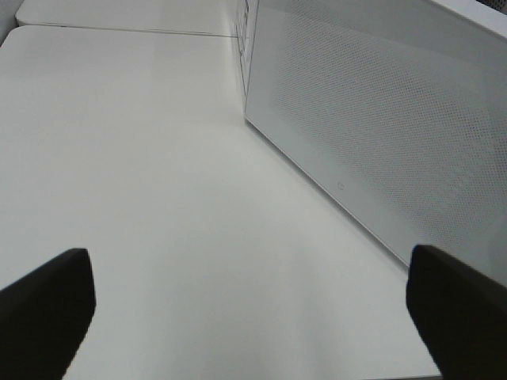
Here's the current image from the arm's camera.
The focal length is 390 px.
fingertips—the white microwave at [381, 94] distance in inches? 10.5 inches
